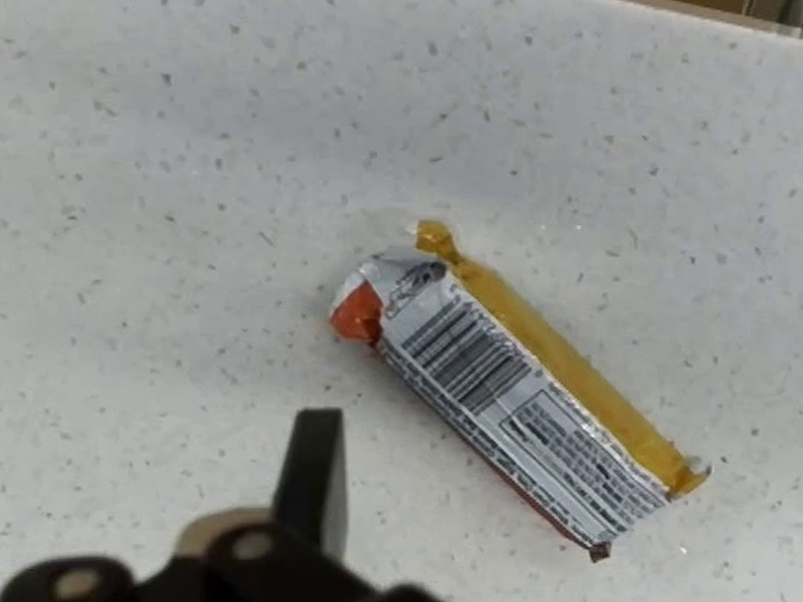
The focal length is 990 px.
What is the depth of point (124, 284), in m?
0.319
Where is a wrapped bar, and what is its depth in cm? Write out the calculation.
Pixel: (513, 395)
Edges: (368, 259), (650, 513)
Size in the image = sqrt((650 - 368)^2 + (513 - 259)^2) = 380 px
Physical size ≈ 11.5 cm
Depth = focal length * physical size / size in the image = 990 * 11.5 / 380 = 30.0 cm
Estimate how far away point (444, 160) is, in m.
0.290
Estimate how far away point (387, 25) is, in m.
0.277
